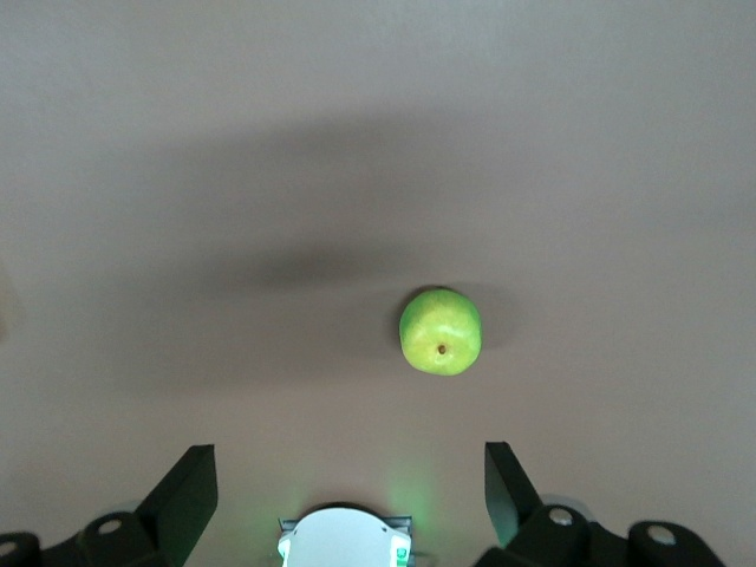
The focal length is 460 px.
Measure how far the apple is from the gripper's fingertips. A rough figure will do. Tell me briefly. -> Roughly 27 cm.
